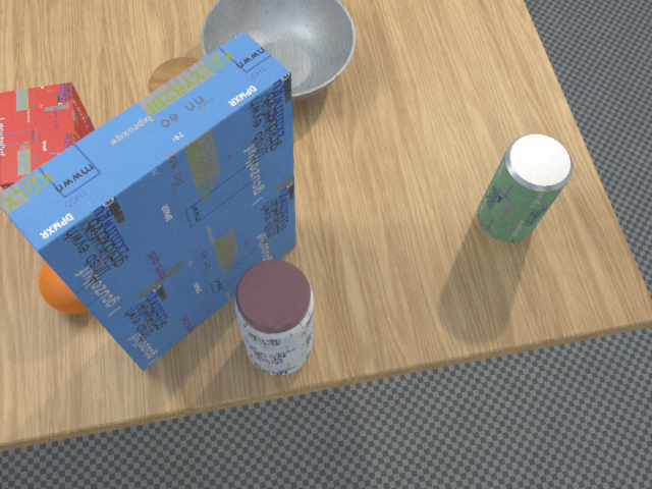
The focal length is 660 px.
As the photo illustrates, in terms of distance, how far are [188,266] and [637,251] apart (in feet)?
4.411

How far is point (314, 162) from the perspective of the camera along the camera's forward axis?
77.1 centimetres

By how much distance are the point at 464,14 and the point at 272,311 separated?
1.784 ft

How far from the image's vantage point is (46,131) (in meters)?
0.586

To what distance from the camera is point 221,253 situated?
59.4 centimetres

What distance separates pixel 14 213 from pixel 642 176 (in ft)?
5.333

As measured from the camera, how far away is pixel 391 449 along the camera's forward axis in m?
1.377

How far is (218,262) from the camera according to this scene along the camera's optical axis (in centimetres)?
60.3

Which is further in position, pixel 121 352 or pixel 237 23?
pixel 237 23

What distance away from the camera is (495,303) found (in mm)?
703

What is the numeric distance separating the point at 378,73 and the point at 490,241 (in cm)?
26.0

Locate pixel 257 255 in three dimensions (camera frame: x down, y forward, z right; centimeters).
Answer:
(1.1, 66.0, -6.9)

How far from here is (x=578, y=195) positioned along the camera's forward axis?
0.762 metres

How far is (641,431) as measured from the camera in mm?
1408

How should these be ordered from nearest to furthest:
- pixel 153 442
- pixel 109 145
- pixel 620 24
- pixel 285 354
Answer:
1. pixel 109 145
2. pixel 285 354
3. pixel 153 442
4. pixel 620 24

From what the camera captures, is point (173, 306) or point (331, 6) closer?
point (173, 306)

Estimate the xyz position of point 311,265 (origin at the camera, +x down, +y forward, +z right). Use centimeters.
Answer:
(2.3, 71.5, -1.6)
